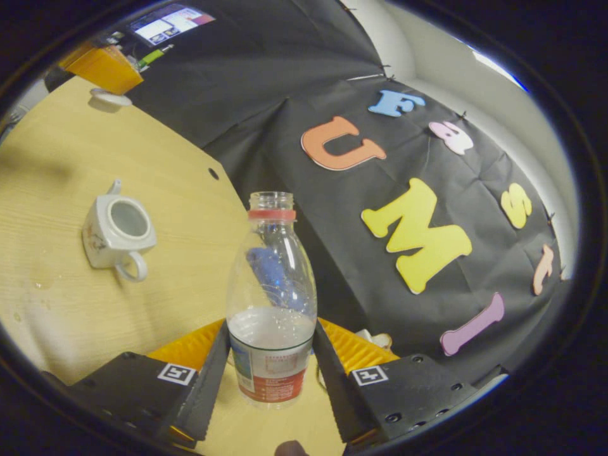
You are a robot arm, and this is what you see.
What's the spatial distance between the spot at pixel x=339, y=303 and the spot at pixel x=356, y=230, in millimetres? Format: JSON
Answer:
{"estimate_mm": 275}
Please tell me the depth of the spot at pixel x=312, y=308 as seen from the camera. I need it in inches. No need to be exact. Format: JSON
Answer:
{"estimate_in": 5}
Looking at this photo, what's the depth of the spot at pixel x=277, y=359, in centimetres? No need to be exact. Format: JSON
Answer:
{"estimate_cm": 10}
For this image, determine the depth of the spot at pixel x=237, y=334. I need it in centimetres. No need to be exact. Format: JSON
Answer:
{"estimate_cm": 10}
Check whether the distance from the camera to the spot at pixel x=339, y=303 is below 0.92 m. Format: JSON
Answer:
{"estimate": true}
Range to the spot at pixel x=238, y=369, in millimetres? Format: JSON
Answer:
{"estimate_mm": 104}
